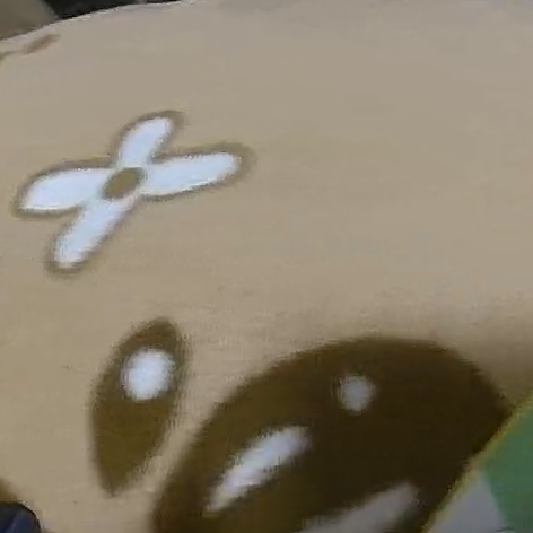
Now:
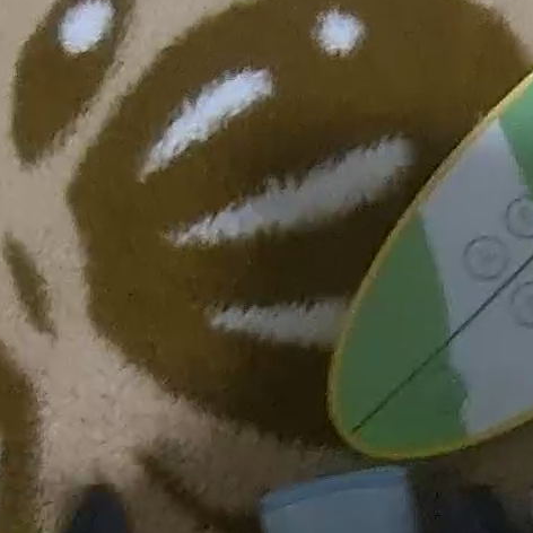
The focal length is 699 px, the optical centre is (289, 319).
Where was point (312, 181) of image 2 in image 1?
[342, 519]
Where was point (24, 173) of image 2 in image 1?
[106, 501]
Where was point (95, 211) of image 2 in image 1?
out of view
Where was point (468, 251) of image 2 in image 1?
out of view
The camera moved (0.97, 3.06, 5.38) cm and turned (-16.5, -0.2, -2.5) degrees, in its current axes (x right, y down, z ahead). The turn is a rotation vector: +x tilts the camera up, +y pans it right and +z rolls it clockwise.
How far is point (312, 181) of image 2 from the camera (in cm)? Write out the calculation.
In image 1: (342, 519)
Lens distortion: too large to triangulate
Depth by eye ~ 15.0 cm
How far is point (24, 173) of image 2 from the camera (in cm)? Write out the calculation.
In image 1: (106, 501)
Lens distortion: too large to triangulate
Depth by eye ~ 16.9 cm
